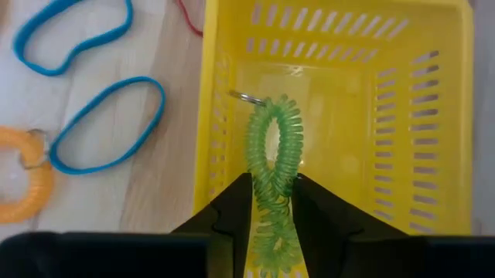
**Up or down in the image: which way must the orange coil located at 18,211 move to reach the yellow bin located at 366,58?**
up

**Horizontally speaking, would a leftward step take the gripper toward the yellow bin located at 366,58?**
Nope.

**Look at the orange coil located at 18,211: is the yellow bin located at 366,58 to its left or its right in the photo?**
right

**Along the gripper's pointing axis, does a displacement of 0.09 meters leave the fingertips short of the plane level with the yellow bin located at 366,58?**
Nope.

